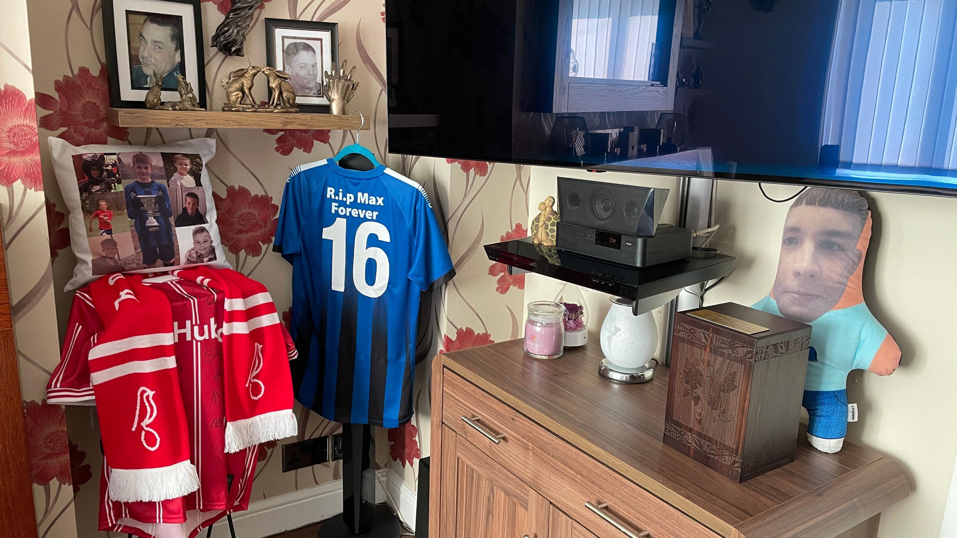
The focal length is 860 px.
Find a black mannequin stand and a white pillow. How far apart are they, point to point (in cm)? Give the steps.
Black mannequin stand: pixel (352, 494), depth ≈ 240.1 cm
White pillow: pixel (132, 202), depth ≈ 202.3 cm
Difference in the image plane ≈ 91.6 cm
Depth difference = 240.1 − 202.3 = 37.8 cm
Total distance = √(difference in the image plane² + depth difference²) = √(91.6² + 37.8²) = 99.1 cm
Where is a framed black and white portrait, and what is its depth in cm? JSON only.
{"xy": [303, 56], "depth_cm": 225.2}
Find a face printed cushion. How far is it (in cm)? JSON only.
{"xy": [829, 304], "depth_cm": 146.9}
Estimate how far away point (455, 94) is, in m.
1.76
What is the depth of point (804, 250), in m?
1.50
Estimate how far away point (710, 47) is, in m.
1.33
